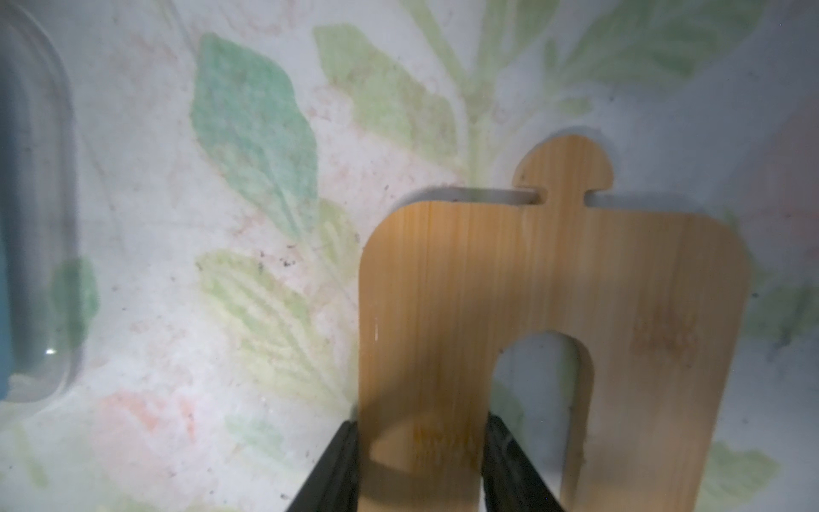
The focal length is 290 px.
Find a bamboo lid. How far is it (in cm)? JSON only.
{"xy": [554, 266], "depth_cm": 8.0}
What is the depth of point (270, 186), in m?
0.083
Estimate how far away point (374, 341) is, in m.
0.084
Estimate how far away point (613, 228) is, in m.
0.079
